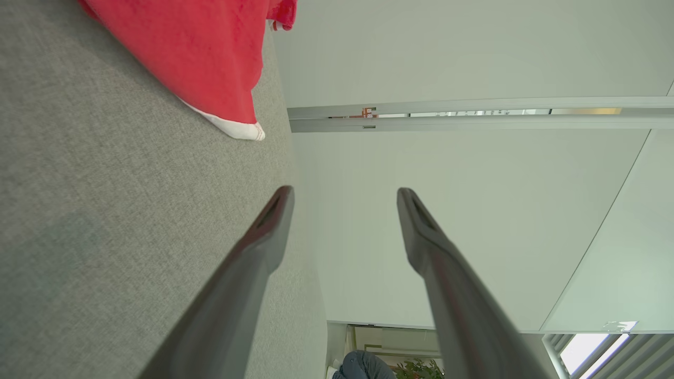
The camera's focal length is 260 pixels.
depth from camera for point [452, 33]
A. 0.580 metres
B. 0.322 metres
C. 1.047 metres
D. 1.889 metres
A. 0.580 metres
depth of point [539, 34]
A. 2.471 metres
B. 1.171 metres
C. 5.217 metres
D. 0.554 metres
D. 0.554 metres
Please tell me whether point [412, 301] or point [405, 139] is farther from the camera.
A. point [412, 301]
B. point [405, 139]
A. point [412, 301]
